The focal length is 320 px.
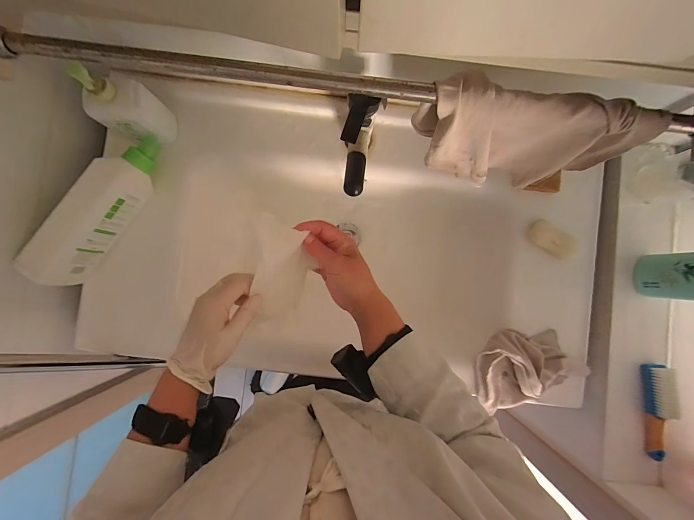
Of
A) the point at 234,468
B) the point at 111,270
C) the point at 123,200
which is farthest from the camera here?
the point at 111,270

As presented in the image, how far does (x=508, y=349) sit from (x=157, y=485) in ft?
1.69

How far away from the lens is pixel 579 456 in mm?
593

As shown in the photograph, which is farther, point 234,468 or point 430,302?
point 430,302

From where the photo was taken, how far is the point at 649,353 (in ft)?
1.84

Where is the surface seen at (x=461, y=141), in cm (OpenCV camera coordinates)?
(13.9, -14.4, 39.1)

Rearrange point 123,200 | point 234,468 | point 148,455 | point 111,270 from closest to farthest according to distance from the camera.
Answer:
point 234,468 → point 148,455 → point 123,200 → point 111,270

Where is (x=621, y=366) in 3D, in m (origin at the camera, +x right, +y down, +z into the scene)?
(0.478, 0.185, 0.559)

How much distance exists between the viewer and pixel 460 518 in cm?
20.5

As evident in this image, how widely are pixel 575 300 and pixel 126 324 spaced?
824mm

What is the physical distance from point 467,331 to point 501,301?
0.277ft

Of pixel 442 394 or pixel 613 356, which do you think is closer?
pixel 442 394

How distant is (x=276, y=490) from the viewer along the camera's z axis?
24.1 centimetres

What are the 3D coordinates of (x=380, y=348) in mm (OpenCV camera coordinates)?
(40, 106, 384)

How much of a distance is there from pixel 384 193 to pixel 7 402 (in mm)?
752

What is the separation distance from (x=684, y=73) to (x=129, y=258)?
29.52 inches

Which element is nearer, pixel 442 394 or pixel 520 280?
pixel 442 394

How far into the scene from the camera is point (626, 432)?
549 mm

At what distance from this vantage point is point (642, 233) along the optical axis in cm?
59.1

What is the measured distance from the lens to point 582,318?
22.77 inches

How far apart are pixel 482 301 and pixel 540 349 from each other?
0.394 ft

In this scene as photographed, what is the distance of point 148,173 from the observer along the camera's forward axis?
553 mm

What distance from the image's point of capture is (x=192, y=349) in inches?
13.72
